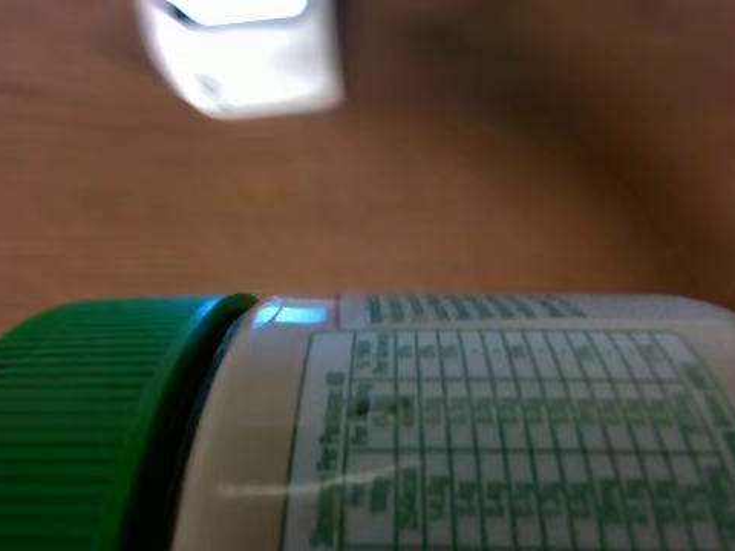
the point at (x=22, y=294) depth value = 312 mm
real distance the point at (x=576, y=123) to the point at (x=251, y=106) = 200 mm
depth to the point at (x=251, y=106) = 276 mm
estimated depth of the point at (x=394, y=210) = 311 mm
